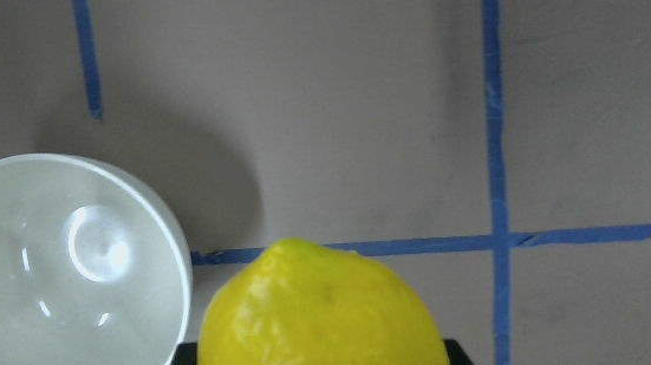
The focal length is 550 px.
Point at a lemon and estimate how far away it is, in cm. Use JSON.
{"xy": [321, 352], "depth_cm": 12.0}
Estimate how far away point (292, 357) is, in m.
0.120
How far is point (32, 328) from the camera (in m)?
0.350
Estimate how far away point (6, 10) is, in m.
0.343
